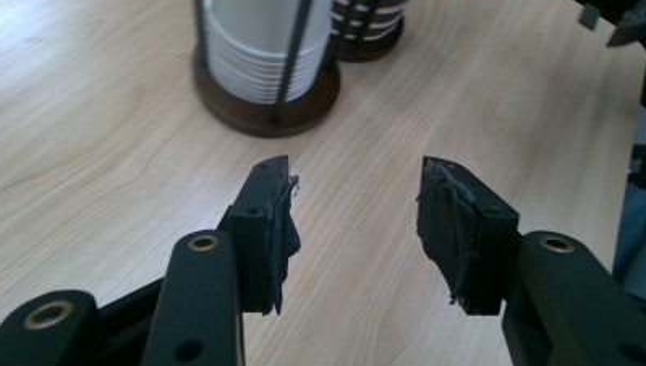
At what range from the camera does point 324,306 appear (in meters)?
0.203

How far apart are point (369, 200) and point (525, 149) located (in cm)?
15.4

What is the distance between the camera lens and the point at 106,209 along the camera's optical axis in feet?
0.644

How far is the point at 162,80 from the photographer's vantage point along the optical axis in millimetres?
241

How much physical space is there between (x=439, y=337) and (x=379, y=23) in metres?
0.226

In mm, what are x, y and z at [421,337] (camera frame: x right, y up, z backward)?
(58, -92, -208)

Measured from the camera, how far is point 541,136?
0.306 meters

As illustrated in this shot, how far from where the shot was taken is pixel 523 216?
0.868ft

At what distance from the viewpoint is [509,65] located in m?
0.338

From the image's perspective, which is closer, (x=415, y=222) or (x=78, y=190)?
(x=78, y=190)

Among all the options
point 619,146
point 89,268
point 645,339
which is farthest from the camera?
point 619,146

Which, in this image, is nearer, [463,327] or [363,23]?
[463,327]

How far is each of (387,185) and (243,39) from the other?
0.132 meters

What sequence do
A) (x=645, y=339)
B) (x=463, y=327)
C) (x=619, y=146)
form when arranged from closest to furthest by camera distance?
(x=645, y=339)
(x=463, y=327)
(x=619, y=146)

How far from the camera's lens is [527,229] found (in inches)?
10.25

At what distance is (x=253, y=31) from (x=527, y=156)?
0.786ft

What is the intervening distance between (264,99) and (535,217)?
0.219m

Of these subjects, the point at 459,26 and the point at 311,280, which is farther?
the point at 459,26

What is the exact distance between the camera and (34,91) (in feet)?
0.707

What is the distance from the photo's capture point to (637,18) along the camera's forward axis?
17.4cm

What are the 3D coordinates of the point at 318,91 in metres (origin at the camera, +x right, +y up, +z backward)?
(-0.003, 0.066, -0.253)

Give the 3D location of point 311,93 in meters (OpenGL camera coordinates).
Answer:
(-0.008, 0.064, -0.251)

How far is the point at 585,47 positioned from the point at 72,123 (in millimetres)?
487
